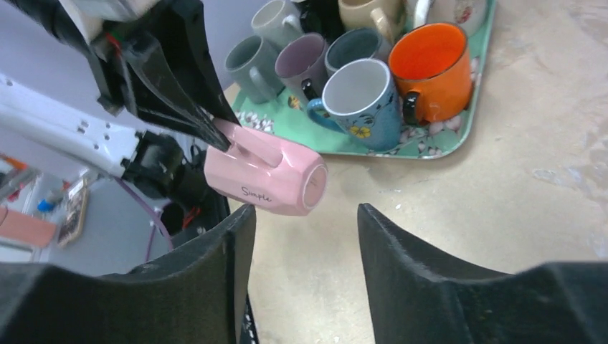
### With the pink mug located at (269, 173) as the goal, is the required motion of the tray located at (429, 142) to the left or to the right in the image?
Left.

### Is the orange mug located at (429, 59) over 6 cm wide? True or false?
True.

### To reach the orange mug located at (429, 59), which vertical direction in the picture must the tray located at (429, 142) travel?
Up.

